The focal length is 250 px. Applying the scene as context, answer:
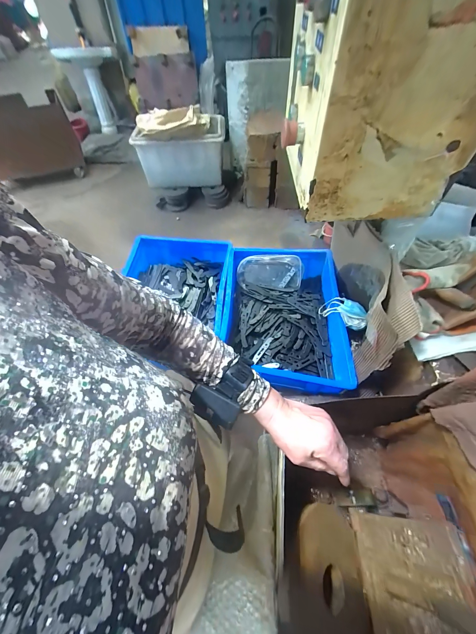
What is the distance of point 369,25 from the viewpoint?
23.5 cm

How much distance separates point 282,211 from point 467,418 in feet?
7.07

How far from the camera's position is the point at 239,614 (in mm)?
371

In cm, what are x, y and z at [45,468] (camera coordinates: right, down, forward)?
(-10.7, 8.5, 14.0)

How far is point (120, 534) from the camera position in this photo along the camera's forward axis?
0.506 feet

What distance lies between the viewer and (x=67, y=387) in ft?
0.53

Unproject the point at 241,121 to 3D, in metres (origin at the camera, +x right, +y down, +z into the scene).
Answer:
(0.028, -1.576, 2.027)

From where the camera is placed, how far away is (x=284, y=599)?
1.081 ft

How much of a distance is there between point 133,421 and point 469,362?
0.48 meters

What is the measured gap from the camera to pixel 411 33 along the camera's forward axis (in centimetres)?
23.3

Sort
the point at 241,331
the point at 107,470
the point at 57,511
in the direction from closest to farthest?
1. the point at 57,511
2. the point at 107,470
3. the point at 241,331

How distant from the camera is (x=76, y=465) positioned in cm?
15.2

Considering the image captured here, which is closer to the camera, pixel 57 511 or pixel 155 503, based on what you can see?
pixel 57 511

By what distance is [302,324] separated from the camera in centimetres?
68.8

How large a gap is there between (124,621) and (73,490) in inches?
2.99

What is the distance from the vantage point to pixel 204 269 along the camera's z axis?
80.6 cm

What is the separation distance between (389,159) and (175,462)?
0.42m

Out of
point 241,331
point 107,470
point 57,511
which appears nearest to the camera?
point 57,511

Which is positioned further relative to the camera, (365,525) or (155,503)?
(365,525)

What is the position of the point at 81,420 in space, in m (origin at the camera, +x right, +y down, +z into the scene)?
(-0.101, 0.067, 0.162)

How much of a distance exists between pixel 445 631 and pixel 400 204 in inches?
21.60

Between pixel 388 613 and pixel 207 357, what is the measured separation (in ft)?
1.48

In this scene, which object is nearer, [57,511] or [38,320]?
[57,511]
